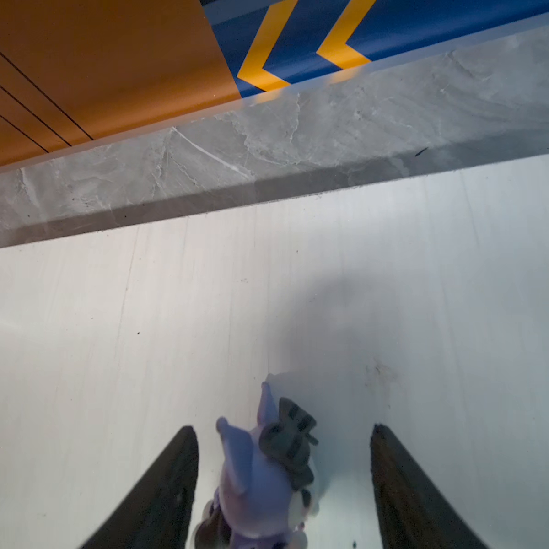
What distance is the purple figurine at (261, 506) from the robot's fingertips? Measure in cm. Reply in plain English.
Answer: Straight-line range from the fingertips to the purple figurine at (261, 506): 1.7 centimeters.
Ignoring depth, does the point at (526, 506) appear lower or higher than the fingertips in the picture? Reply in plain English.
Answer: The point at (526, 506) is lower in the picture.
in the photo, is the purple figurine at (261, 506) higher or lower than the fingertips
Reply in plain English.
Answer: The purple figurine at (261, 506) is lower in the photo.
